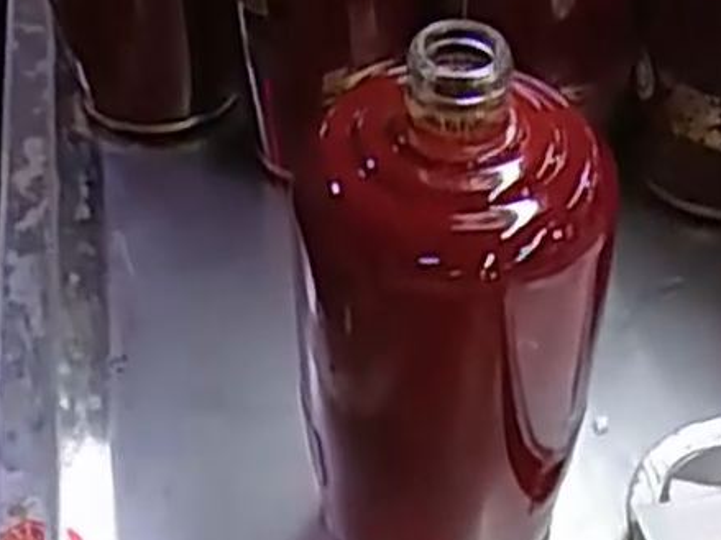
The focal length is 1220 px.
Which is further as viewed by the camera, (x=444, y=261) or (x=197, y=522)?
(x=197, y=522)

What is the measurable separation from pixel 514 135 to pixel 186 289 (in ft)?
0.782

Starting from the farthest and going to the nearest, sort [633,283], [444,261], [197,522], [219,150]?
[219,150] → [633,283] → [197,522] → [444,261]

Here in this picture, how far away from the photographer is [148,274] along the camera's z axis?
19.87 inches

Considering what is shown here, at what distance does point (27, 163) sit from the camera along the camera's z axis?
54.8 cm

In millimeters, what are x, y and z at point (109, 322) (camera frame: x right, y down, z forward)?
(-98, 20, 485)

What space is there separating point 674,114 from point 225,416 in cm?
21.2

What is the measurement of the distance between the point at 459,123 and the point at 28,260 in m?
0.276

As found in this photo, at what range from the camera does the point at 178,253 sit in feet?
1.680

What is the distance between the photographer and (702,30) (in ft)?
1.664

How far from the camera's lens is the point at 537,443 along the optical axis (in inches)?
13.72

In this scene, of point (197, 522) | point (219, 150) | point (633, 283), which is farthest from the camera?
point (219, 150)

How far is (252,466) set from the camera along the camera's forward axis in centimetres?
44.3

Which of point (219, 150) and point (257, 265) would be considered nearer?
point (257, 265)

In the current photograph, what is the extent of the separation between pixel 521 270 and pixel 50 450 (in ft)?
0.727

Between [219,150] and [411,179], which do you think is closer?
[411,179]

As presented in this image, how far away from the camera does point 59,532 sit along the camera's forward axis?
0.418 meters

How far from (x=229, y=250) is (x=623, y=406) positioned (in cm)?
17.5

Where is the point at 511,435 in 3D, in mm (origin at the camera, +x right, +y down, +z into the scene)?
(43, 47, 343)

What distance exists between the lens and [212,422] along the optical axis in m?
0.459

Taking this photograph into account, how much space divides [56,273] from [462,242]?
258 millimetres

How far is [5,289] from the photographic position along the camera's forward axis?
491mm

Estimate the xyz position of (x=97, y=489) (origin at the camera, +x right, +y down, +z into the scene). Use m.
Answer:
(-0.091, 0.076, 0.431)
